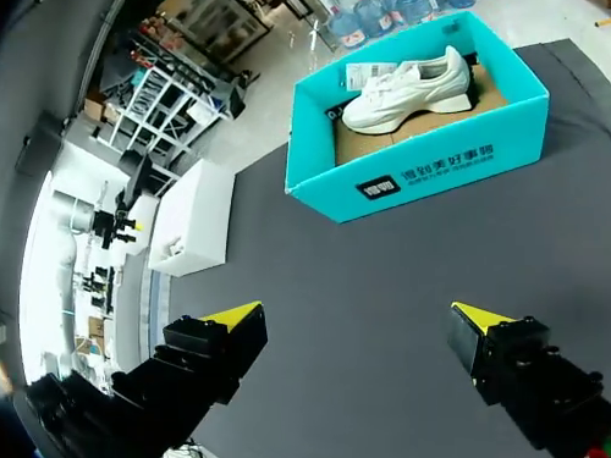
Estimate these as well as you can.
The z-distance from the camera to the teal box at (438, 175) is 34.1 centimeters.
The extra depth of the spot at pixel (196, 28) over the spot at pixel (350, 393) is 330.2 centimeters.
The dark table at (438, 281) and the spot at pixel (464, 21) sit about 49.4 centimeters from each other.
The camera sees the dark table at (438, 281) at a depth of 35.4 centimeters.
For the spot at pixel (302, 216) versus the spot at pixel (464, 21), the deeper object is the spot at pixel (302, 216).
